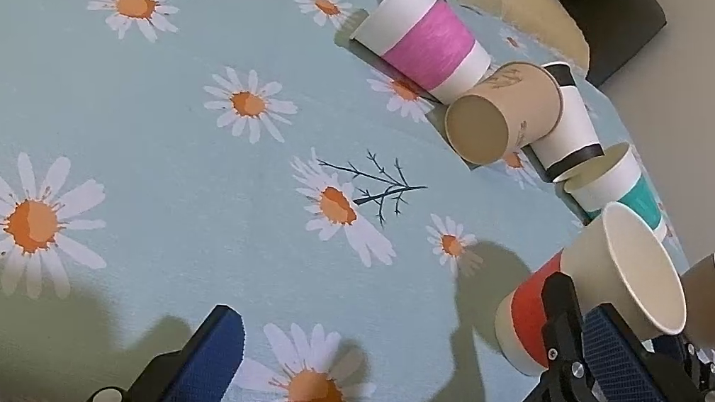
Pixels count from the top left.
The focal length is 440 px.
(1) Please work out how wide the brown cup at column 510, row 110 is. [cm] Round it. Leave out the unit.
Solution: 5
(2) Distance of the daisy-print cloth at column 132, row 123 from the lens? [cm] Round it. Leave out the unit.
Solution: 17
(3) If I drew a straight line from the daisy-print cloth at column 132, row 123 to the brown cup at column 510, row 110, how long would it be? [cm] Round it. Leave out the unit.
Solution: 23
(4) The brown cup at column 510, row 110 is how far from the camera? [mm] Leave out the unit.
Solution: 288
